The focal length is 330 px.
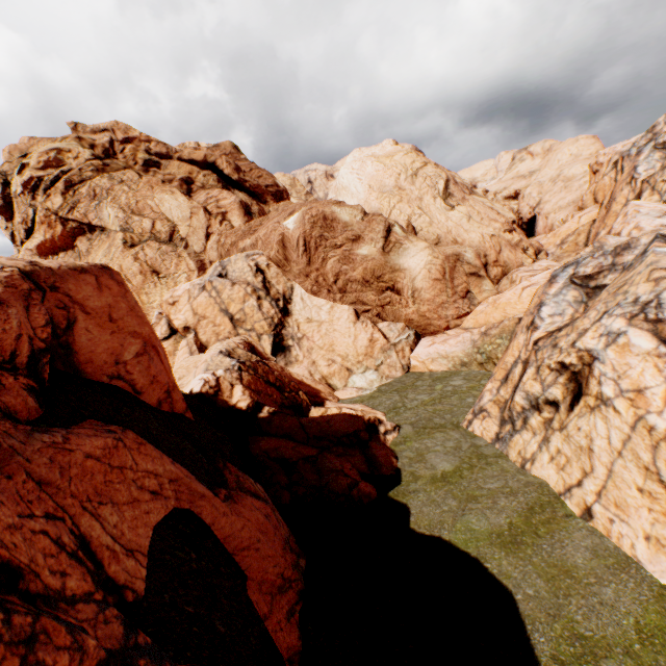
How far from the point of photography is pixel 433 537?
9242 mm

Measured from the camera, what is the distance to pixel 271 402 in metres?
16.2

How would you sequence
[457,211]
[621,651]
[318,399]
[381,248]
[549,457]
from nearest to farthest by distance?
[621,651], [549,457], [318,399], [381,248], [457,211]

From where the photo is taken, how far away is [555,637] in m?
6.49

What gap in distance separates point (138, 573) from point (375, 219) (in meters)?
26.2

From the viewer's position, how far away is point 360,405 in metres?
19.2

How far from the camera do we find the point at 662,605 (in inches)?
261

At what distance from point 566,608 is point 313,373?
1824 centimetres

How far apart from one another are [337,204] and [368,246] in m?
5.59

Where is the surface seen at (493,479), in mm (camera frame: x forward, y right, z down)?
(11219, 5417, 4926)

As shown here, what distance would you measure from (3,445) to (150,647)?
111 inches

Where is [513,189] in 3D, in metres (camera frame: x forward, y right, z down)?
(65.44, 35.48, -28.12)

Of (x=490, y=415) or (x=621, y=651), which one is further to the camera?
(x=490, y=415)

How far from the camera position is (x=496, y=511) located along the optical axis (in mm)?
9789

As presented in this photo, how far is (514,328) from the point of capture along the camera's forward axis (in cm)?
1945

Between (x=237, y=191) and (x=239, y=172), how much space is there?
2741mm

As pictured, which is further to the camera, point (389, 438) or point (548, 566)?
point (389, 438)

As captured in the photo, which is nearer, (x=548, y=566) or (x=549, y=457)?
(x=548, y=566)

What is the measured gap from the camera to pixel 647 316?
8430mm

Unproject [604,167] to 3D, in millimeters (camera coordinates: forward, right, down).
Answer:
(46344, 37727, -23099)

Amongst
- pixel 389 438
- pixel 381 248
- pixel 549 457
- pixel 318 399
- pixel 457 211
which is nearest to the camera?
pixel 549 457

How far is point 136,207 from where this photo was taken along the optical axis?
3306 centimetres

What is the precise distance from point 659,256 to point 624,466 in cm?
585
